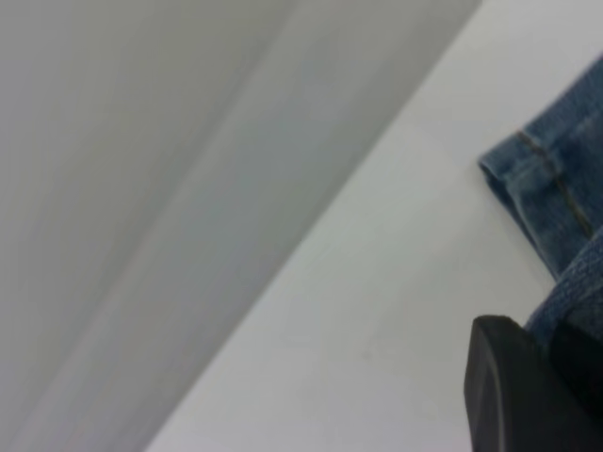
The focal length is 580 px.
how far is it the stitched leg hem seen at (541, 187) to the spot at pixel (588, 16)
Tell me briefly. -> Roughly 8.3 cm.
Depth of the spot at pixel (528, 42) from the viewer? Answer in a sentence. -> It's about 24.1 cm away.
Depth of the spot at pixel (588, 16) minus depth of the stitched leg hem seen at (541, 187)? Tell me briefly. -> About 3.2 cm further away.
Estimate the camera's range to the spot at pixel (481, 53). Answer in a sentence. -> It's about 25.2 cm away.
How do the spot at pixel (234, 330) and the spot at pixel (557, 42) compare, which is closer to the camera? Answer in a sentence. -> Pretty sure it's the spot at pixel (557, 42).
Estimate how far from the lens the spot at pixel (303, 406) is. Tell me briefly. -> About 26.2 cm.
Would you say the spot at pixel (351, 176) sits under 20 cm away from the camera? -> no
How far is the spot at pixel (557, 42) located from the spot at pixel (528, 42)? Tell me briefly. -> 1.2 cm
